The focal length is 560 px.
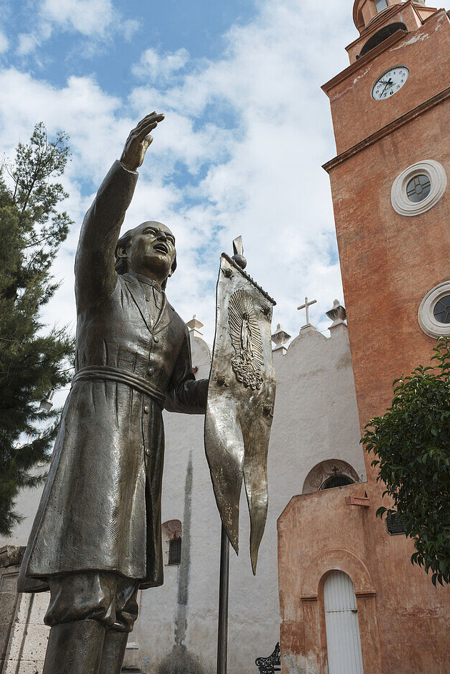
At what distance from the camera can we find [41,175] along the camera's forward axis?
12.5 m

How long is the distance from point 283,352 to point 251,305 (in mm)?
13077

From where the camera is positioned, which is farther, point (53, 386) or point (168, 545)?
point (168, 545)

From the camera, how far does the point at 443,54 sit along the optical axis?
12.5m

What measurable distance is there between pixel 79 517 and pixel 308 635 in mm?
8973

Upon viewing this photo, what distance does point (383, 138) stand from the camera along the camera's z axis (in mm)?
12735

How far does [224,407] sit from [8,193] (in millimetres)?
11156

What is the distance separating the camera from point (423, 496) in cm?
638

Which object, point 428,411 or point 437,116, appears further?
point 437,116

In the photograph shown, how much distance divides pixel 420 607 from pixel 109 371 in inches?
318

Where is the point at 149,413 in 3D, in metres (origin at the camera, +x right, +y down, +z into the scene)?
(-0.32, 0.32, 2.38)

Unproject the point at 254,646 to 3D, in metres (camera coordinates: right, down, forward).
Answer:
(0.67, 6.95, 12.75)

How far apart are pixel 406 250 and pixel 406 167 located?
2.06 meters

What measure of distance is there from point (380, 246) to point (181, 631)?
10.8 metres

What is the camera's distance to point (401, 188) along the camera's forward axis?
1187 centimetres

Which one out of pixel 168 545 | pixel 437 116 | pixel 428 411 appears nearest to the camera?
pixel 428 411

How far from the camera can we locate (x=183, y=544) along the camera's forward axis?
15394mm

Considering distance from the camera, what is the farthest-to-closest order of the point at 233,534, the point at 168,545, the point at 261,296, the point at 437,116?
the point at 168,545 > the point at 437,116 > the point at 261,296 > the point at 233,534

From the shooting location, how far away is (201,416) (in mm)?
17419

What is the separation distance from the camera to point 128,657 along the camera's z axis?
15564 mm

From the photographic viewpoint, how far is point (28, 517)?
836 inches

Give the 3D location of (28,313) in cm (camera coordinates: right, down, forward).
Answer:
(-377, -46, 1075)
